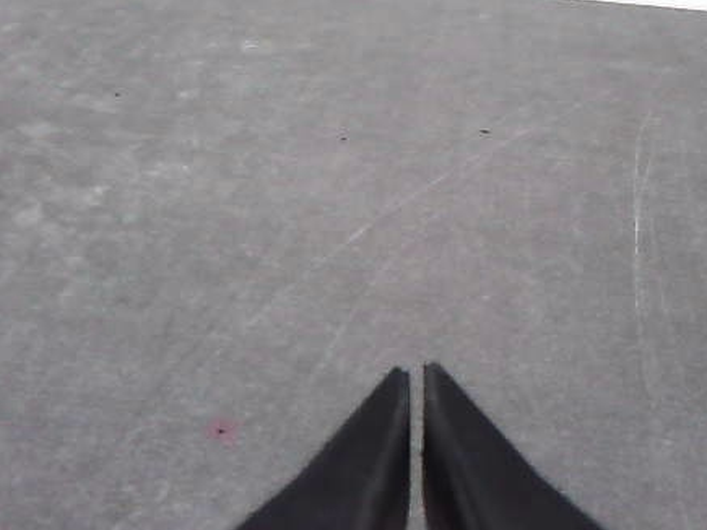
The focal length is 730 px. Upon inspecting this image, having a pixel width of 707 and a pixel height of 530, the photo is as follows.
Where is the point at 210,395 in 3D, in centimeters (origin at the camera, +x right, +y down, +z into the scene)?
(-5.1, 4.6, 27.2)

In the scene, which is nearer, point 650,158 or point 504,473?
point 504,473

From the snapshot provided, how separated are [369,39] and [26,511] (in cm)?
41.7

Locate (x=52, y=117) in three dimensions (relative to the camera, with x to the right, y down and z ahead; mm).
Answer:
(-170, -84, 432)

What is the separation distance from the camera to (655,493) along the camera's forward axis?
243 mm

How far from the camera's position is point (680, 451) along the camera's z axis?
257 mm

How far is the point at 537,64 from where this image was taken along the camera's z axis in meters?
0.53

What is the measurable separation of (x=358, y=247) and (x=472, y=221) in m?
0.06

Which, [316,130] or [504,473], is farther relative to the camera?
[316,130]

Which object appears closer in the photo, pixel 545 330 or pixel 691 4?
pixel 545 330

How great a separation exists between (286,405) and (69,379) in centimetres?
7.8

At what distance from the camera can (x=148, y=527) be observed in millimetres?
232

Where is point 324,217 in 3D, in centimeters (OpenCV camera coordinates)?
(-1.4, -2.4, 36.4)

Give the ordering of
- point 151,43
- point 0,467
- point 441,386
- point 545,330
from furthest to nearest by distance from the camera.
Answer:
point 151,43
point 545,330
point 0,467
point 441,386

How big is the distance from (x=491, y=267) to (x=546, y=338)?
4.9cm

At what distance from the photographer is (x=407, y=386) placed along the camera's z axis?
0.12 metres

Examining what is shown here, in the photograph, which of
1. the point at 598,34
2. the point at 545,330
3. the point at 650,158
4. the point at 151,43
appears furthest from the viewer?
the point at 598,34

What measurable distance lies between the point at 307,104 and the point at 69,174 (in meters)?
0.15

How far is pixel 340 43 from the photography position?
1.789 ft

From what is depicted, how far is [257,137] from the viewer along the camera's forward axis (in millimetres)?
425

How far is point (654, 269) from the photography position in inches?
13.33

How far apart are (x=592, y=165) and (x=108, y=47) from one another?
33.5 cm

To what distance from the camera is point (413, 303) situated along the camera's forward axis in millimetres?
314
